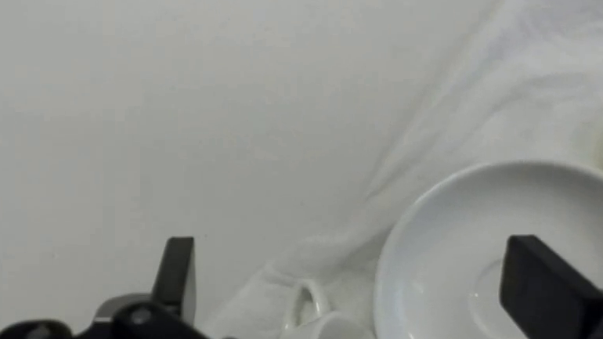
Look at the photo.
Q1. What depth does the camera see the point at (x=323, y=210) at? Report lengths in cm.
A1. 26.2 cm.

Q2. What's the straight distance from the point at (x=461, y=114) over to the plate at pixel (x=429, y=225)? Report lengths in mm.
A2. 50 mm.

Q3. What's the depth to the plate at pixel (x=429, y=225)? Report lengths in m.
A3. 0.249 m.

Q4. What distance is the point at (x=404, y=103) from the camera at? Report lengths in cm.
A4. 25.9 cm.

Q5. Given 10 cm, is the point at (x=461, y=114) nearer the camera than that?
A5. No.

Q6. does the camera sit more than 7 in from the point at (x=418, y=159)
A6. Yes.

